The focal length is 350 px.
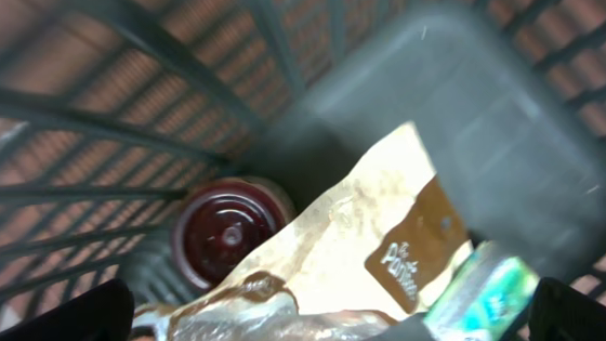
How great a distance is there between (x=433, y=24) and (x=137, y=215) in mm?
248

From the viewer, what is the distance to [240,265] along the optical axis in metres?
0.18

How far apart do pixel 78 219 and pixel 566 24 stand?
29.0 centimetres

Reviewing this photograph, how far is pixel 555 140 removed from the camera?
25.9 cm

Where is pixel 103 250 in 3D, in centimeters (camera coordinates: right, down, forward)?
(-12.4, 5.0, 22.4)

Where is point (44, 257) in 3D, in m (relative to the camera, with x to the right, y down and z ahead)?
(-0.128, 0.043, 0.179)

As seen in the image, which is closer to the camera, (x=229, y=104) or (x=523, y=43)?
(x=229, y=104)

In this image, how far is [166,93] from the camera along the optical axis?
13.9cm

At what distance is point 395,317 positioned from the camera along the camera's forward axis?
0.20 metres

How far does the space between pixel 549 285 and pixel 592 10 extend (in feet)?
0.61

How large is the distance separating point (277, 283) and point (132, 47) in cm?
12.4

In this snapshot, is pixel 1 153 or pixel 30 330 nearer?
pixel 30 330

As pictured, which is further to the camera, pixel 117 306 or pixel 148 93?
pixel 148 93

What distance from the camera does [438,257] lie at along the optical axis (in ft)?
0.69

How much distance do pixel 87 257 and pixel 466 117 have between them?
0.28 m

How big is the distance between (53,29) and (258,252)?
0.410 ft

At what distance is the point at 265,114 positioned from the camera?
234 mm

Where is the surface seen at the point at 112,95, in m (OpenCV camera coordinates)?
(-0.063, -0.025, 0.119)

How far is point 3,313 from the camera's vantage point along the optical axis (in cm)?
18.0

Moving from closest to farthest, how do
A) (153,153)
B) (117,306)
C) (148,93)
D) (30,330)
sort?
(30,330) → (117,306) → (148,93) → (153,153)

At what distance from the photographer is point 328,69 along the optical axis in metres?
0.25

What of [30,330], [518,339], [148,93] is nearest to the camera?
[30,330]

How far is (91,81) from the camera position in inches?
4.23
